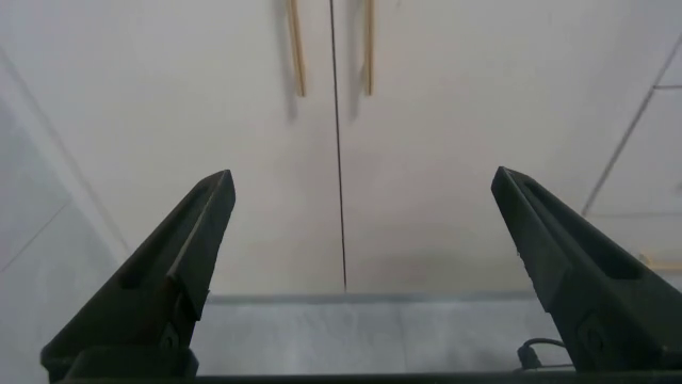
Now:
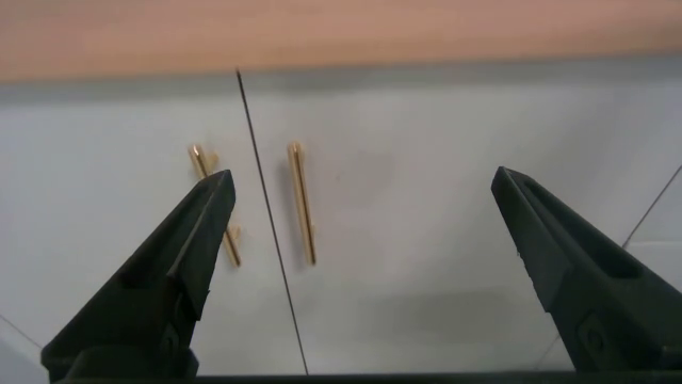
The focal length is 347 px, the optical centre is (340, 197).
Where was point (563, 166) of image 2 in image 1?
[543, 94]
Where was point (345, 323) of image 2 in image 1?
[375, 240]
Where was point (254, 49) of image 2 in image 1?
out of view
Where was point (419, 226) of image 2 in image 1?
[439, 143]
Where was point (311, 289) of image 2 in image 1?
[352, 202]
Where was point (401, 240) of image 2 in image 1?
[425, 156]
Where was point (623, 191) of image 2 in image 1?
[589, 118]
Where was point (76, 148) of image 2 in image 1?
[208, 68]
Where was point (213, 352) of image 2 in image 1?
[265, 267]
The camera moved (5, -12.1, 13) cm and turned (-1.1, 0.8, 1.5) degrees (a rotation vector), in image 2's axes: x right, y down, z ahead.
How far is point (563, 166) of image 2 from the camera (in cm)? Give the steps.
In image 1: (543, 94)
Lens distortion: small
With the camera's turn undone = (543, 94) rotated by (1.1, -0.8, -1.5) degrees = (535, 82)
Shift in y = 82 - 166 = -84 px
Pixels from centre = 82 - 197 = -115 px
Depth = (focal length × move down - pixels from centre × move ahead) / shift = (347 × (-12.1) - (-115) × 13) / (-84) = (-4198.7 - (-1495)) / (-84) = -2703.7 / (-84) = 32.2 cm
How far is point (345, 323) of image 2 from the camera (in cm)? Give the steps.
In image 1: (375, 240)
Lens distortion: small
With the camera's turn undone = (375, 240) rotated by (1.1, -0.8, -1.5) degrees = (371, 232)
Shift in y = 232 - 323 = -91 px
Pixels from centre = 232 - 197 = 35 px
Depth = (focal length × move down - pixels from centre × move ahead) / shift = (347 × (-12.1) - 35 × 13) / (-91) = (-4198.7 - 455) / (-91) = -4653.7 / (-91) = 51.1 cm
